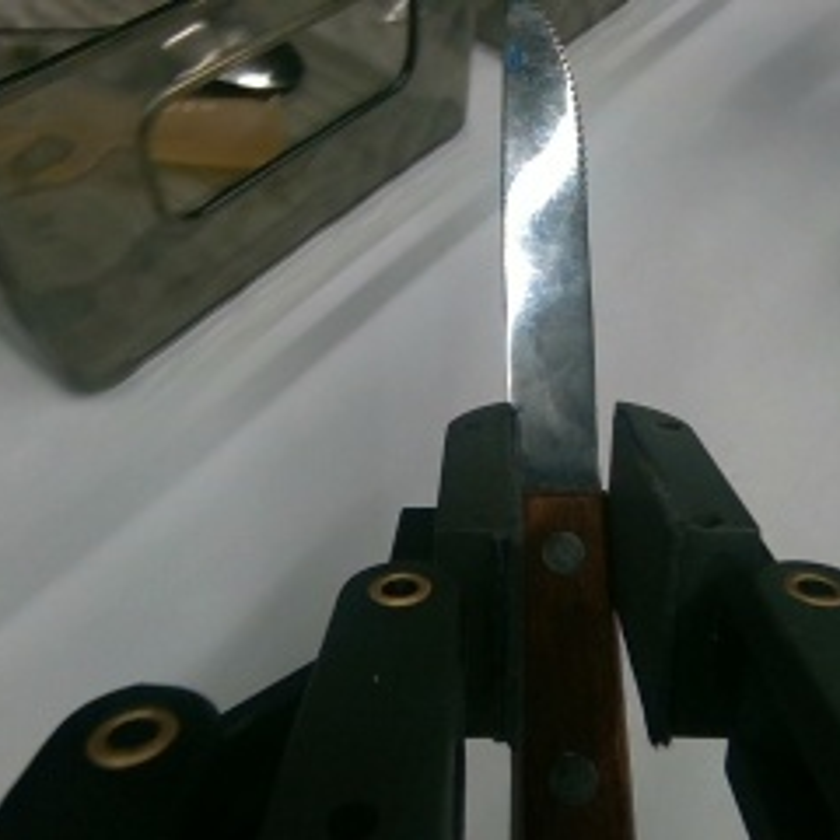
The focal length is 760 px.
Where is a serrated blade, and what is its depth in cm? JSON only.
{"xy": [547, 253], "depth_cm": 10.3}
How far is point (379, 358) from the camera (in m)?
0.194
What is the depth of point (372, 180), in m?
0.221
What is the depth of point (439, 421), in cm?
18.5
